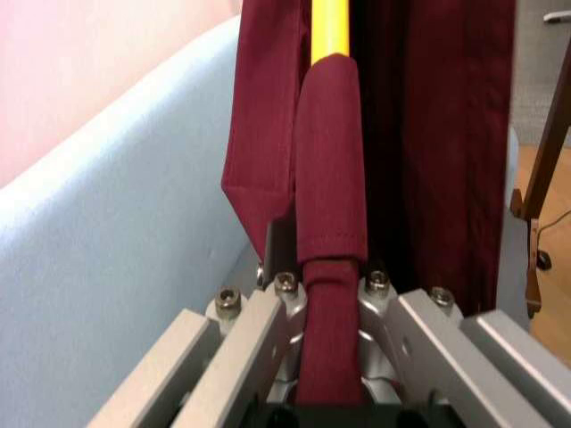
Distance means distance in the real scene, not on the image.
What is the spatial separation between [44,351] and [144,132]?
308 millimetres

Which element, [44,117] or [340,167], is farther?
[44,117]

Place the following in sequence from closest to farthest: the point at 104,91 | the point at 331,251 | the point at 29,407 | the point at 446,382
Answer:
the point at 446,382, the point at 331,251, the point at 29,407, the point at 104,91

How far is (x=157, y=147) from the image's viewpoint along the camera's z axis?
55.6 cm

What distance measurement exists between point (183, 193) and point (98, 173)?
165 mm

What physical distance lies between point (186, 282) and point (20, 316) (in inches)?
11.10

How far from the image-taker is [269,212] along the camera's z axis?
162 millimetres

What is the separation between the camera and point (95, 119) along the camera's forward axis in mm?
512

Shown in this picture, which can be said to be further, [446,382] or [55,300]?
[55,300]

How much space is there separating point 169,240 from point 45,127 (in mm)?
267

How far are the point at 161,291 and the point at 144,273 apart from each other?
0.05 meters

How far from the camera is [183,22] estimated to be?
74.0 centimetres

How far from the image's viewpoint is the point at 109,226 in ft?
1.63

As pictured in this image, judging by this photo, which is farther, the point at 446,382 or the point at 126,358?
the point at 126,358

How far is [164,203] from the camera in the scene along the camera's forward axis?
57.8 cm

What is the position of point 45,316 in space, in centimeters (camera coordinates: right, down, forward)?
(-35.8, 11.5, 43.4)

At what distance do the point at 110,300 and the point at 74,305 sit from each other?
0.06m

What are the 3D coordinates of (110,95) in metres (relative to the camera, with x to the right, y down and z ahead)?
(-0.368, -0.193, 0.615)

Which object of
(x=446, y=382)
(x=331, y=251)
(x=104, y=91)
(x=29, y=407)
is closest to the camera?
(x=446, y=382)

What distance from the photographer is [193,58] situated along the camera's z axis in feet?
2.05

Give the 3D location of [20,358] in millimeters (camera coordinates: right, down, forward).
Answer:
(-378, 155, 416)

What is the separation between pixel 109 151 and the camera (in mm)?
493

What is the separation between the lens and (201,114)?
2.068 ft
